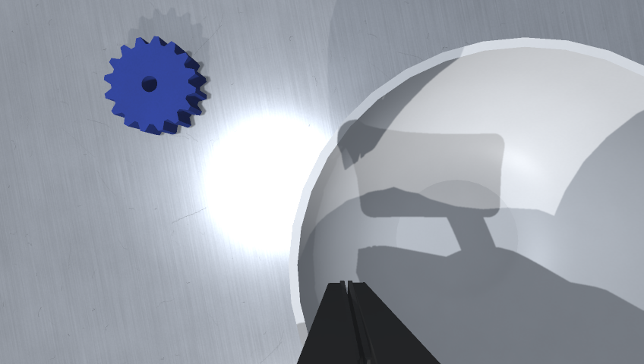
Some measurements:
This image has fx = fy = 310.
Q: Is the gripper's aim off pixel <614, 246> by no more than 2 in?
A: No.
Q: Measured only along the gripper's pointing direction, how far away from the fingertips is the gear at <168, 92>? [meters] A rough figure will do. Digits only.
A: 0.07
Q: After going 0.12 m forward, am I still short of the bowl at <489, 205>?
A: No.
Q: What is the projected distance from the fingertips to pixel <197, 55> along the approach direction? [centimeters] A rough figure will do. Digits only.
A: 9
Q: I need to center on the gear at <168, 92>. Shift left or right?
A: left
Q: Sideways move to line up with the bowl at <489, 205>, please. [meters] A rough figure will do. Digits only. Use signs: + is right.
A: +0.08
